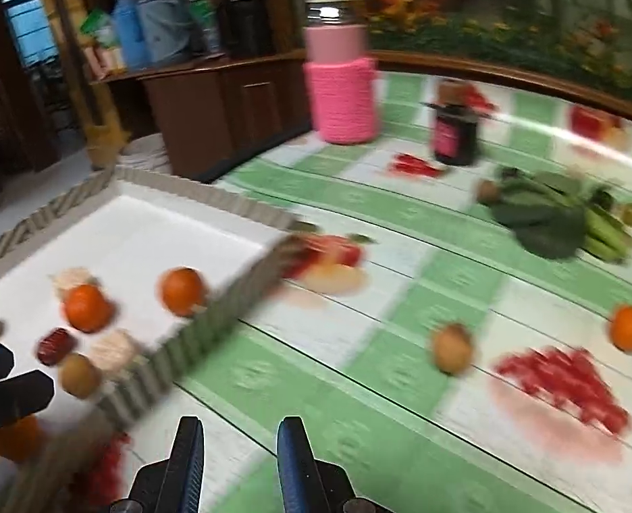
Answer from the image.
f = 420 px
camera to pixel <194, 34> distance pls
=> Approximately 141.3 centimetres
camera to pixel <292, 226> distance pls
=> Approximately 28.9 centimetres
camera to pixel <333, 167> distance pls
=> Approximately 44.3 centimetres
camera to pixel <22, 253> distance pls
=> Approximately 30.8 centimetres
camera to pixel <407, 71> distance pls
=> Approximately 117.3 centimetres
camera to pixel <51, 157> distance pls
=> Approximately 313.2 centimetres
